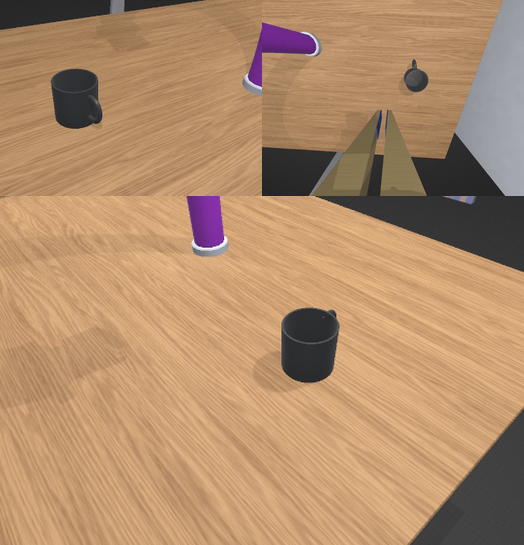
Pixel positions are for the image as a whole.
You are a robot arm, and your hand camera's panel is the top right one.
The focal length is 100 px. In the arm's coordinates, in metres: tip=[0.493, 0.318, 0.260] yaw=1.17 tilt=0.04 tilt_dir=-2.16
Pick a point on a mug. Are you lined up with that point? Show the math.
Mug: pixel (416, 79)
Spot straight below the gripper: (393, 75)
Offset right in the image ~ 0.108 m
Offset up in the image ~ -0.013 m
Image right, in the arm's axes = (cos(yaw), sin(yaw)) = (cos(1.17), sin(1.17)) = (0.390, 0.921)
Image up, in the arm's axes = (-sin(yaw), cos(yaw)) = (-0.921, 0.390)
Move = offset right * image right + offset up * image up = 0.108 * (0.390, 0.921) + (-0.013) * (-0.921, 0.390) = (0.054, 0.094) m
New position = tip + move = (0.493, 0.318) + (0.054, 0.094) = (0.547, 0.412) m
Length of the move = sqrt(0.054**2 + 0.094**2) = 0.108 m
Lined up (within 0.02 m)? 0.108 >= 0.02, so no
